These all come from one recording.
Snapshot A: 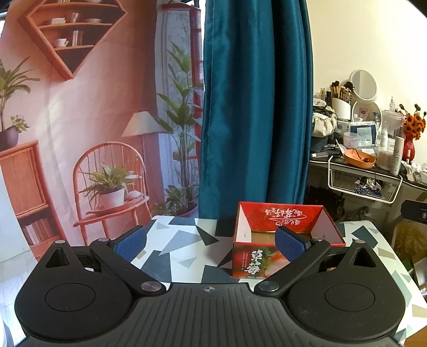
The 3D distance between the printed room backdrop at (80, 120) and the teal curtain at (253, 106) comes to 74.4 cm.
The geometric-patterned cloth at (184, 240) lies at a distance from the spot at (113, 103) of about 71.6 cm.
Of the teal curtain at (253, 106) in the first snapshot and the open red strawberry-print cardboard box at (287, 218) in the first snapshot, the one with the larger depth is the open red strawberry-print cardboard box.
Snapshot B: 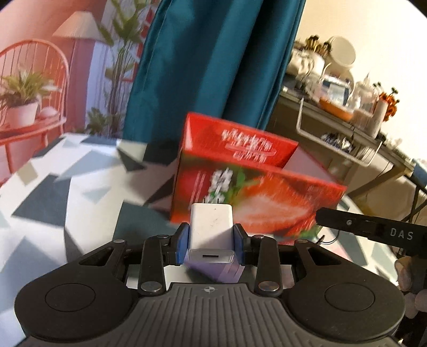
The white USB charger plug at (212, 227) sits 15.1 cm from the camera.
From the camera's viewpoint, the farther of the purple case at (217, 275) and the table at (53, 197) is the table.
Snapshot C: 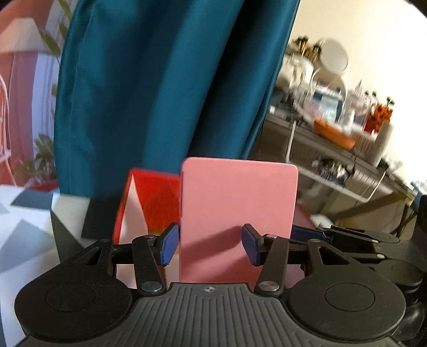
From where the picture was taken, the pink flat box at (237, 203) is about 14.6 cm away.
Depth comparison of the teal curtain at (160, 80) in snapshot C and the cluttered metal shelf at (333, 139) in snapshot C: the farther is the cluttered metal shelf.
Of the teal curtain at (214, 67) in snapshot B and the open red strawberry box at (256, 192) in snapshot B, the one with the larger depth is the teal curtain.
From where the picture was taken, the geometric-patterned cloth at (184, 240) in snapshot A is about 67.7 cm away.
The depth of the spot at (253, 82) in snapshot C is 33.3 cm.
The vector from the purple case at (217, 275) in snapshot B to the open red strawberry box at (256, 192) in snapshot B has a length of 13.2 cm.
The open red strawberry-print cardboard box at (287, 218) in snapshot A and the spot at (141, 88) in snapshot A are 92.0 cm apart.
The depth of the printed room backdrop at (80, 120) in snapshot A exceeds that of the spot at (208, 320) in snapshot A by 69.1 cm.
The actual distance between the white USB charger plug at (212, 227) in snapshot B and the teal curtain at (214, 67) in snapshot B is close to 41.2 cm.
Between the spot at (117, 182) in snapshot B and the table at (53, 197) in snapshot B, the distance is 13.3 cm.
